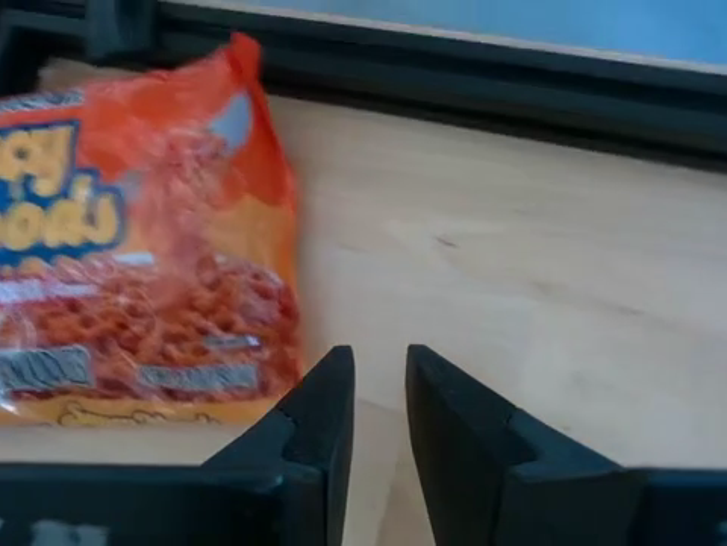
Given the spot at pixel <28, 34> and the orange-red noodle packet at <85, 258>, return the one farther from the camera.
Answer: the spot at pixel <28, 34>
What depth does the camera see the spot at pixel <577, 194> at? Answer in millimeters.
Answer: 162 mm
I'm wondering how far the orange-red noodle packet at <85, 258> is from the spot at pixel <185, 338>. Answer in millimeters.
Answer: 38 mm
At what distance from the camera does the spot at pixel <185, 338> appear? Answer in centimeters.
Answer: 14.1 cm
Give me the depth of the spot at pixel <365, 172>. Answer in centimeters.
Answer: 17.2 cm
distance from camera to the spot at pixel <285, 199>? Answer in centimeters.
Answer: 15.8 cm
